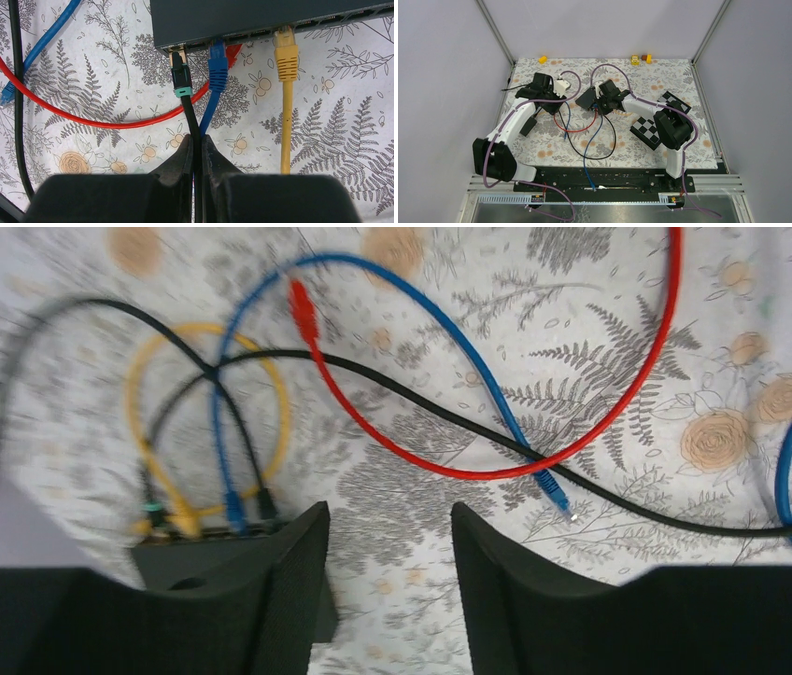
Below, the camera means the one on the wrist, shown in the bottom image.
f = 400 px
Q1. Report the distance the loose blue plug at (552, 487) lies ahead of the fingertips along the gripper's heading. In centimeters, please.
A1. 7.3 centimeters

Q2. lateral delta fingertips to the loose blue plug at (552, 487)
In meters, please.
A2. 0.104 meters to the right

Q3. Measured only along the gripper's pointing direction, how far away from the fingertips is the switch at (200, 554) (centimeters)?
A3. 6.0 centimeters

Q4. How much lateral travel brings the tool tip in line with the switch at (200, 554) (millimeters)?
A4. 153 millimeters to the left

